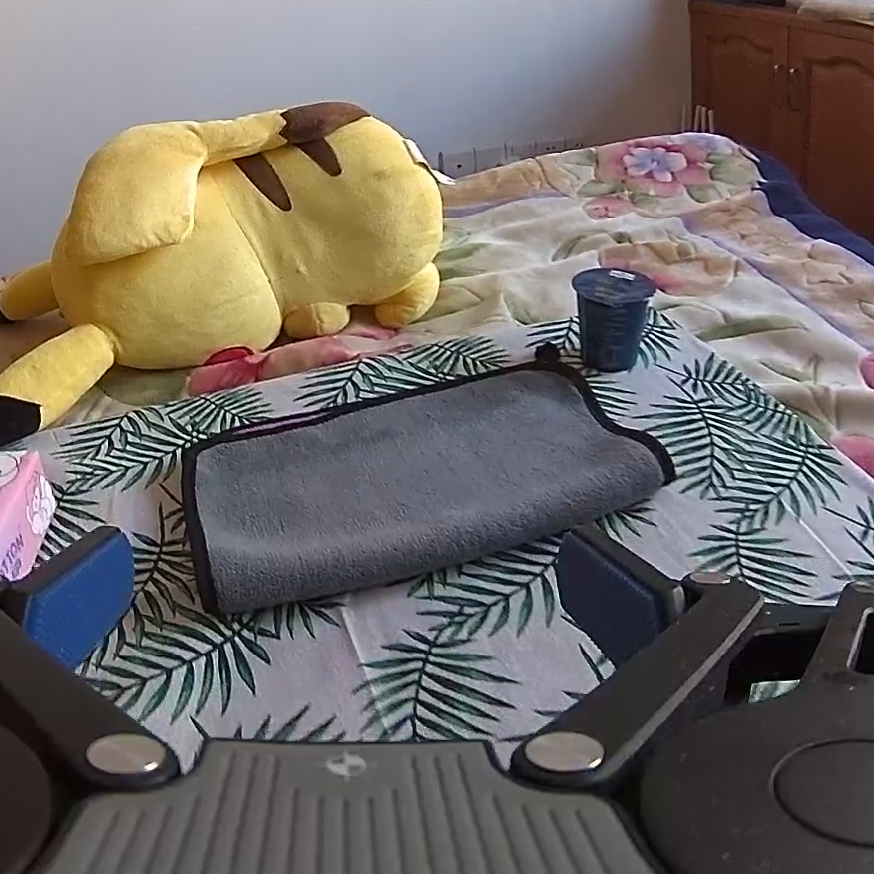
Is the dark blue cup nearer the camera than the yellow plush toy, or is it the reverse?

the dark blue cup

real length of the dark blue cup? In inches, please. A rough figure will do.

3 inches

